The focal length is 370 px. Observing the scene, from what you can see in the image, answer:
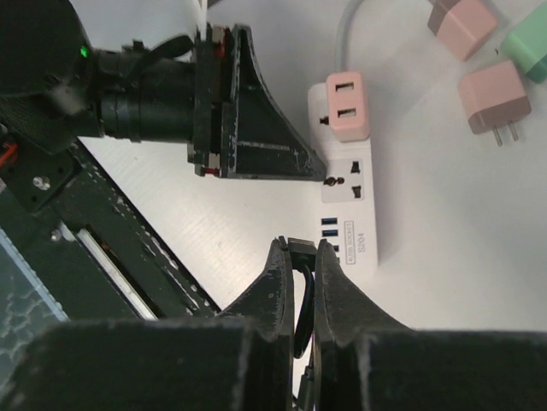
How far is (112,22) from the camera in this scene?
38.2cm

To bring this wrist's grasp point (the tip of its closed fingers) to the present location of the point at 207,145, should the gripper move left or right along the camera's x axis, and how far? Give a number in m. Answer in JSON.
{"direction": "left", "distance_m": 0.054}

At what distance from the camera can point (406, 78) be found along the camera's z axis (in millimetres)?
307

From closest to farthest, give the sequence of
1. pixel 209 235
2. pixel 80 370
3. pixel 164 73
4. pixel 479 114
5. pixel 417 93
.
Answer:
pixel 80 370
pixel 164 73
pixel 479 114
pixel 417 93
pixel 209 235

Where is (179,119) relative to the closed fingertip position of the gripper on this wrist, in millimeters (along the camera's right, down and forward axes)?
(-72, -71, 91)

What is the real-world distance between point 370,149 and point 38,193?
1.061 feet

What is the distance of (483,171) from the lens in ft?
0.95

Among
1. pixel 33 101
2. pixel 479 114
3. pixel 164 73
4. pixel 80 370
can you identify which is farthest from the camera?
pixel 479 114

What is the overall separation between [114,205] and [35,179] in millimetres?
83

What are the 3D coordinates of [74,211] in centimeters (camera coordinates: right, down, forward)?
(-19.4, 0.5, 38.2)

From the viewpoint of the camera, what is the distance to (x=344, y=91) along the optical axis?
248 mm

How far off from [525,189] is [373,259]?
13.8cm

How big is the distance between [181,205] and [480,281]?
0.892 ft

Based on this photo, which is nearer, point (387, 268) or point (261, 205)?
point (387, 268)

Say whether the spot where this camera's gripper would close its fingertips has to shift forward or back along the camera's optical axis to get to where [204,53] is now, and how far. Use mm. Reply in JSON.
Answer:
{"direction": "forward", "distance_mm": 80}

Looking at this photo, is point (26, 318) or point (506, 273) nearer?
point (506, 273)

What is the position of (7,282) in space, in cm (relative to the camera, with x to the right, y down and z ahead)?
(-26.6, 7.7, 39.6)

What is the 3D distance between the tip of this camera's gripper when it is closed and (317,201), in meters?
0.18

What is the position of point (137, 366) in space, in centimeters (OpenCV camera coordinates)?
(-1.2, 1.4, 3.3)

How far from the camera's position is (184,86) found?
9.21 inches

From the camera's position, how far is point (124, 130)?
24.4cm

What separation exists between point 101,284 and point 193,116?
0.22 metres

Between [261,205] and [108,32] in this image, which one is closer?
[261,205]

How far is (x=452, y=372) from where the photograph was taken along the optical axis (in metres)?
0.03

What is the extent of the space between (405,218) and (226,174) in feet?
0.51

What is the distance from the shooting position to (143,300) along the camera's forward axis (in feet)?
1.19

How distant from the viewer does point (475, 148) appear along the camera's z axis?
0.29m
